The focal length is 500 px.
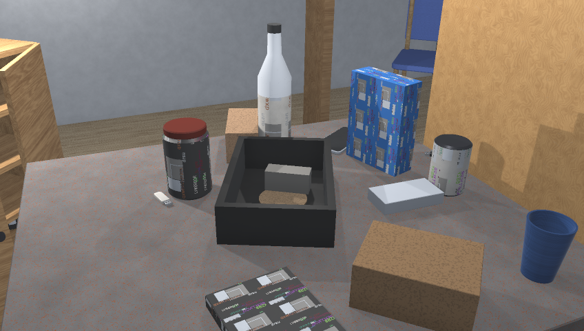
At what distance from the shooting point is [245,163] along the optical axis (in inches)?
43.18

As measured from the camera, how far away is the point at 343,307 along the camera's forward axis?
71.0cm

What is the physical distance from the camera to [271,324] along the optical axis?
0.652 m

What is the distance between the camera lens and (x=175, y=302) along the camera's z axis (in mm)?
716

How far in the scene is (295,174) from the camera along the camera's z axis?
0.978 m

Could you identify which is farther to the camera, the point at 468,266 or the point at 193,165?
the point at 193,165

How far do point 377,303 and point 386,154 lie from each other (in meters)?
0.454

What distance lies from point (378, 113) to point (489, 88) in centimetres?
38.9

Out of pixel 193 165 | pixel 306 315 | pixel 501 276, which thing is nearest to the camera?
pixel 306 315

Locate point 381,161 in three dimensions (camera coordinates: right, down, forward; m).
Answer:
(0.199, -0.008, 1.096)

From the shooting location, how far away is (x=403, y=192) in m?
0.968

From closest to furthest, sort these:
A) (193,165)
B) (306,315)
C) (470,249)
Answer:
(306,315), (470,249), (193,165)

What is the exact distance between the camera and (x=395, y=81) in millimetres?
1021

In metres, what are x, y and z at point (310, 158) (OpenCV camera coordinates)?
(0.040, -0.016, 1.085)

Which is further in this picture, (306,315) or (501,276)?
(501,276)

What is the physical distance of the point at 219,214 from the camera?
0.820 m

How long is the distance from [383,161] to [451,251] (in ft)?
1.330

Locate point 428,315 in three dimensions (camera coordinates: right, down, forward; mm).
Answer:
(183, 201, 666)

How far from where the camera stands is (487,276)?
2.550ft

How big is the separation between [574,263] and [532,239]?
13.4 centimetres

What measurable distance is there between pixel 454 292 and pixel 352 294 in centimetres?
14.0

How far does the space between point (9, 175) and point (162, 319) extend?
134.4 centimetres

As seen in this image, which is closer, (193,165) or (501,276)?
(501,276)
